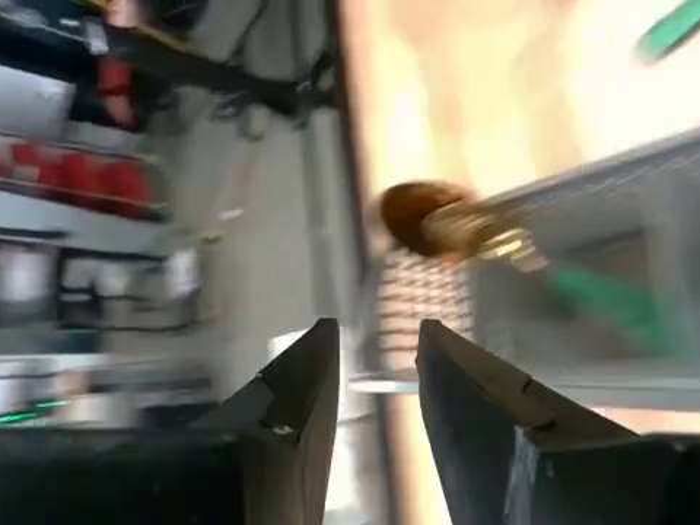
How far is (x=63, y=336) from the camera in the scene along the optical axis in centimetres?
335.8

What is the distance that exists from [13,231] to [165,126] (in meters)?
1.817

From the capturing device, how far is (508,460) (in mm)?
63

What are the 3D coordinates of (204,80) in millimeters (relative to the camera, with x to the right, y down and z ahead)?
(-678, -846, 2172)

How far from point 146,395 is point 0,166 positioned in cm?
210.1

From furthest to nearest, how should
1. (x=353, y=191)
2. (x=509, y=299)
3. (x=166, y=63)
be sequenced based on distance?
(x=166, y=63) > (x=353, y=191) > (x=509, y=299)

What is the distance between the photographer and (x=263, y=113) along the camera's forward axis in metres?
2.958

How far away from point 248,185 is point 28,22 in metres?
2.099

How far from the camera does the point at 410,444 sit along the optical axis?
45.6cm

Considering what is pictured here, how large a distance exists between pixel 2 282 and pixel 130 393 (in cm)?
126.5

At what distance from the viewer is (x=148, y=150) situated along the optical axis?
439.9cm

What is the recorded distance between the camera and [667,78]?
0.316 metres

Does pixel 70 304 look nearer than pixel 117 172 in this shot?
Yes

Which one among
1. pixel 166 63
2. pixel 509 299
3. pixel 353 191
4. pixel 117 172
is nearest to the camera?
pixel 509 299

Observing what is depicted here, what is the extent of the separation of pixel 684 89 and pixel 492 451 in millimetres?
335

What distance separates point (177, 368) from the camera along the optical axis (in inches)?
128.62

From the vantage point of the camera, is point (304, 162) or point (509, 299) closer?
point (509, 299)

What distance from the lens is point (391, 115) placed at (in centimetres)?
53.7

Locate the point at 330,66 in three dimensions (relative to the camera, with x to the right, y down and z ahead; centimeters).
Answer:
(-2.7, -26.1, 62.8)

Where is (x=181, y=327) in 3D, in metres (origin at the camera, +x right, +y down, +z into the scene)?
(-1.296, 0.499, 3.560)

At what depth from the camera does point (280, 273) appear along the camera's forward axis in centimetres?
254.3

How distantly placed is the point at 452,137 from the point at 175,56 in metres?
1.988

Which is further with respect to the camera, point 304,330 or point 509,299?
point 304,330
